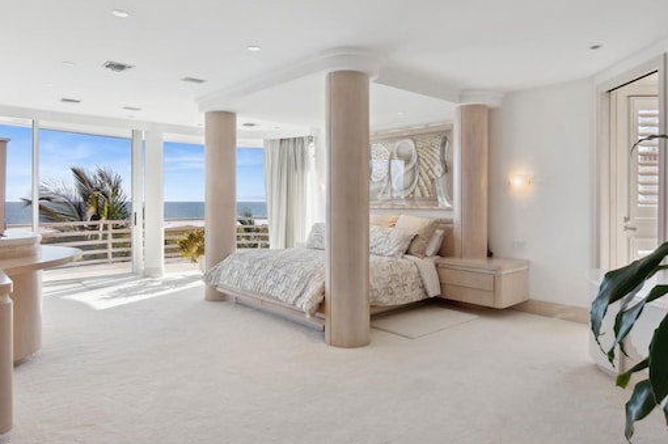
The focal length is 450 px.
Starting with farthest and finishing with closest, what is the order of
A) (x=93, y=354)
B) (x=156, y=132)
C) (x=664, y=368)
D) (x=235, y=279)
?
(x=156, y=132) > (x=235, y=279) > (x=93, y=354) > (x=664, y=368)

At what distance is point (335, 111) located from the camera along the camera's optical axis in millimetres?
3757

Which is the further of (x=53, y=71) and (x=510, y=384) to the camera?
(x=53, y=71)

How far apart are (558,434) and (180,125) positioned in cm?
685

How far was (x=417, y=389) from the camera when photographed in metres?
2.96

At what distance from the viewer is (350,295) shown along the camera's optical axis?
385 cm

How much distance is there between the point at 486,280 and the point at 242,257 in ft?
8.88

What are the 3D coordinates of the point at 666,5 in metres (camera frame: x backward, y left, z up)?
(-2.71, -2.09, 1.36)

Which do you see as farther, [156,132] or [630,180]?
[156,132]

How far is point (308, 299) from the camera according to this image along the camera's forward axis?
13.2 ft

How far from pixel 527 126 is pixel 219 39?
11.3ft

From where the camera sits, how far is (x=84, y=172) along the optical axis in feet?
25.0

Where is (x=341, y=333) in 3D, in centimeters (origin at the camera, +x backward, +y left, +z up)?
(-384, -6, -93)

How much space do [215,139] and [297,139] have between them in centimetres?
246

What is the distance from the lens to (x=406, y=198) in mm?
6104

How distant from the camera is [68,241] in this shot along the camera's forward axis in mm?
7525

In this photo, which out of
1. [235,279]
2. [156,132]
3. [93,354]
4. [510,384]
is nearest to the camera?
[510,384]

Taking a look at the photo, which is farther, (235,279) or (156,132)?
(156,132)

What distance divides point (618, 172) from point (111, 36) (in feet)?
15.0

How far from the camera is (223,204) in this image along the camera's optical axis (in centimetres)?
557

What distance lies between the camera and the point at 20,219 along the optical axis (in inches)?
322

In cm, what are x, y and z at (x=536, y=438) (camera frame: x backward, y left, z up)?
(-234, -104, -111)

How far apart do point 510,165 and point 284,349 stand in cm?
328
